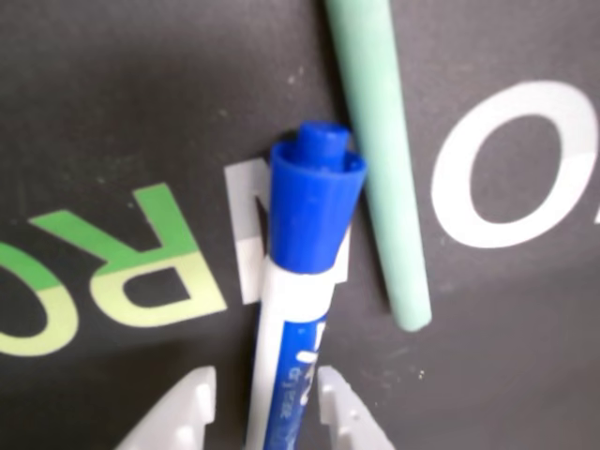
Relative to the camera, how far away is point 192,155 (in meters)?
0.07

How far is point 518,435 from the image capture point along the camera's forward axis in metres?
0.14

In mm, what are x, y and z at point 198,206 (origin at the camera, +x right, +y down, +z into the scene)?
(-23, -5, 76)

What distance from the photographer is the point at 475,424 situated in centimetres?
13.0

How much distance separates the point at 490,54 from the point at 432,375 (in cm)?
9.7

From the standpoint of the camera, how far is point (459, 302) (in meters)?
0.10

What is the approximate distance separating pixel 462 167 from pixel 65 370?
0.13 meters

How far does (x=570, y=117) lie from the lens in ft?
0.23

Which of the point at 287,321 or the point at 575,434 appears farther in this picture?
the point at 575,434

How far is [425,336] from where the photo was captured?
10.2 centimetres

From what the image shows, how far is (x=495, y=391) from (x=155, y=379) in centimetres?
11.9

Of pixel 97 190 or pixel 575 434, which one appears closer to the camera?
pixel 97 190

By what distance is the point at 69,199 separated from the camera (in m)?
0.07

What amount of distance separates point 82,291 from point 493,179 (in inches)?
4.18

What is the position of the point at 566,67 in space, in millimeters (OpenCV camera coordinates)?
(54, -33, 65)

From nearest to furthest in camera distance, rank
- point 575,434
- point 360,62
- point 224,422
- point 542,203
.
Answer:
point 360,62 → point 542,203 → point 224,422 → point 575,434

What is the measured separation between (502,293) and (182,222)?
90 millimetres

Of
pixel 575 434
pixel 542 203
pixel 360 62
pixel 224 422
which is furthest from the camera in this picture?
pixel 575 434

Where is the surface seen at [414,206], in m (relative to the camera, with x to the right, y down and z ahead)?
(0.025, -0.005, 0.070)

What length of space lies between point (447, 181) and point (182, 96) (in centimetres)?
6.0

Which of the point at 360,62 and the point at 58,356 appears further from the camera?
the point at 58,356

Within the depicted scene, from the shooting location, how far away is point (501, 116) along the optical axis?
0.07 meters

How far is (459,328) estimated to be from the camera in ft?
0.33
